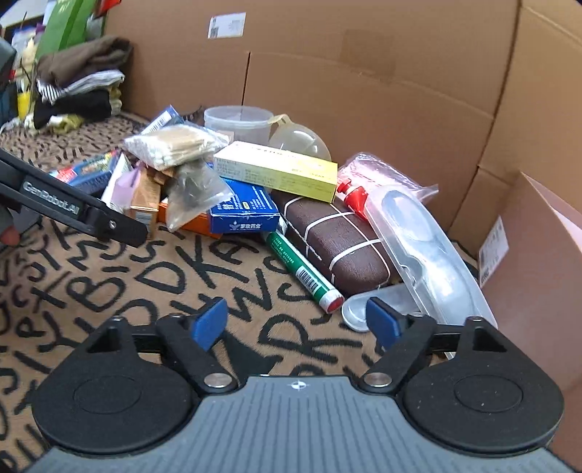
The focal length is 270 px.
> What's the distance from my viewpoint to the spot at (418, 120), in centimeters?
approximately 27.6 centimeters
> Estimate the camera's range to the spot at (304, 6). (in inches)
approximately 10.5 inches
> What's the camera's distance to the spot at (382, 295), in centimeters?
approximately 20.0 centimeters
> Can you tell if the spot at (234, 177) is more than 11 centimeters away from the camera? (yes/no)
yes
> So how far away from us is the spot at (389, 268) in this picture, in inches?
approximately 8.2 inches
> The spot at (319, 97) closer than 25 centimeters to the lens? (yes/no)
no
